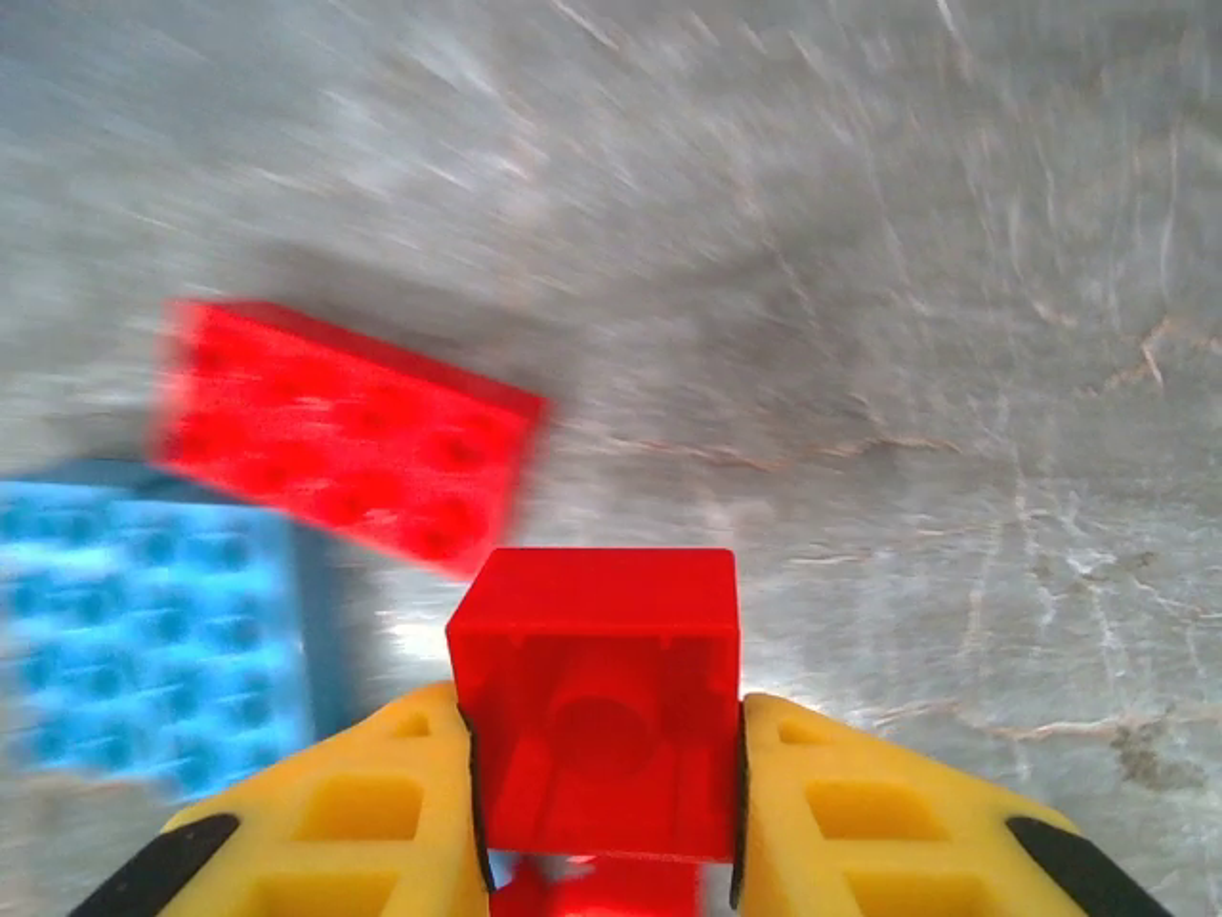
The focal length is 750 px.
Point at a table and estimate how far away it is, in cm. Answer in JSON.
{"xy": [955, 287], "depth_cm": 12.2}
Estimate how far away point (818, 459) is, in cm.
13.3
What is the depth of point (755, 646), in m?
0.14
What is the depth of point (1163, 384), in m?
0.12
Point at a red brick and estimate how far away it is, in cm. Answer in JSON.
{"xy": [596, 650], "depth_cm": 7.4}
